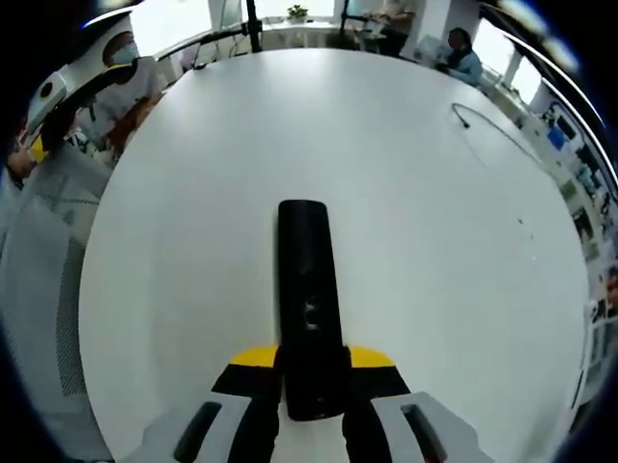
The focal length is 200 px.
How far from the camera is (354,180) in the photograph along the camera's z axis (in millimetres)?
178

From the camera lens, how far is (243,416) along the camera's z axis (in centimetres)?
4.5

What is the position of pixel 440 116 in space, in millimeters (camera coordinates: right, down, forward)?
(235, -239, 253)

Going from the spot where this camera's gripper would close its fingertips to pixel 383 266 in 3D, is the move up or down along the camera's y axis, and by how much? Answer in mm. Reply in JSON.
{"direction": "up", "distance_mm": 42}

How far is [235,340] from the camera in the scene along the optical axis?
12.5 centimetres

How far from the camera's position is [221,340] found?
125 millimetres

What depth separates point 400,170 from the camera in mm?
186

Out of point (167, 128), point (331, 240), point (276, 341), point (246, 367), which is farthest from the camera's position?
point (167, 128)

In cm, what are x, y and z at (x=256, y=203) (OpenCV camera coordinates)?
(-4.5, -3.9, 16.7)

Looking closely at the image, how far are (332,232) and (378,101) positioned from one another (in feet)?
0.836

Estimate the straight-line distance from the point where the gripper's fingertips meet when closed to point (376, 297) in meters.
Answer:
0.043

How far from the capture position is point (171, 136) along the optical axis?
216 millimetres

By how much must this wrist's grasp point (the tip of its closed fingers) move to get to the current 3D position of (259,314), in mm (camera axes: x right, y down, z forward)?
(-46, -10, 5)

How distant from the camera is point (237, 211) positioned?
0.536 ft

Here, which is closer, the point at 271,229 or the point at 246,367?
the point at 246,367

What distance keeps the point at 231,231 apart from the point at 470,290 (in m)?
0.215

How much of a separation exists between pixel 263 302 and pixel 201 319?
50 millimetres

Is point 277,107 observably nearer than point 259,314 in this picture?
No

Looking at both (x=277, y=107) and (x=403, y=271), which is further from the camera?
(x=277, y=107)

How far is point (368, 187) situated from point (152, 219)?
0.216 m

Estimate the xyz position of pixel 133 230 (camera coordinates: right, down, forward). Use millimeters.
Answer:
(-187, -20, 157)

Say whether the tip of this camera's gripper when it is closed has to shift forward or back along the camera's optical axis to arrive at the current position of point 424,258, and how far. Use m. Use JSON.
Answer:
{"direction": "forward", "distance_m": 0.023}

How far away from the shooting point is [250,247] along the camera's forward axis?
5.96 inches

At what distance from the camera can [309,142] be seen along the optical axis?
19.8 cm

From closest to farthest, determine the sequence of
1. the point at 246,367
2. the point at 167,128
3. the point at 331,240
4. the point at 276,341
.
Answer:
the point at 246,367 < the point at 276,341 < the point at 331,240 < the point at 167,128

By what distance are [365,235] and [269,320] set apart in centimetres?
9.6

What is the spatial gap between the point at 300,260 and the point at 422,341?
0.358 ft
